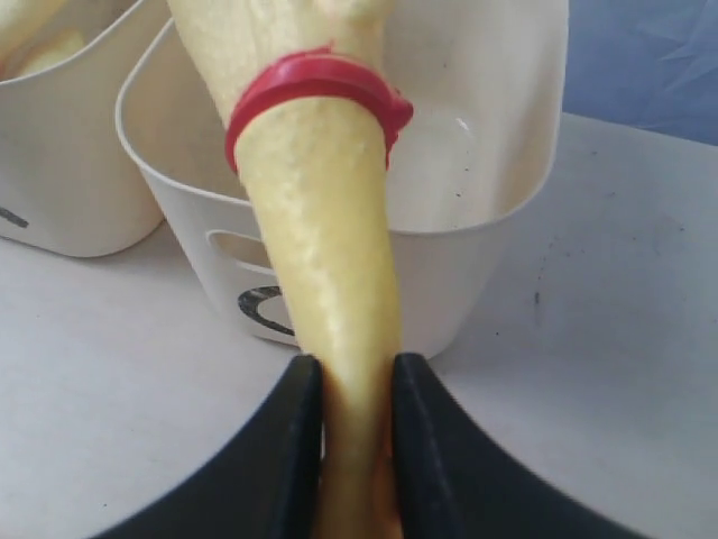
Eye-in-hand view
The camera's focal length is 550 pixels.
- Which is at less depth: pixel (655, 438) or pixel (27, 19)? Answer in JSON.
- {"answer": "pixel (655, 438)"}
- So how far away from us is pixel (646, 259) in this picture (centimetres)? Answer in JSON.
- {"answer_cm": 35.9}
- From the camera, how far is pixel (579, 173) (centimetres)? Answer in JSON.
- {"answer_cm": 40.3}
- Okay, pixel (622, 318) versus pixel (302, 111): which one's closer to the camera? Answer in JSON.
- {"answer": "pixel (302, 111)"}
- Is pixel (651, 261) more than 70 cm from where the picture was taken? Answer in JSON.
- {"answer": false}
- What's the distance between pixel (646, 259) and pixel (622, 318) (centimetres)? Answer in JSON.
- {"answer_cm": 5.1}
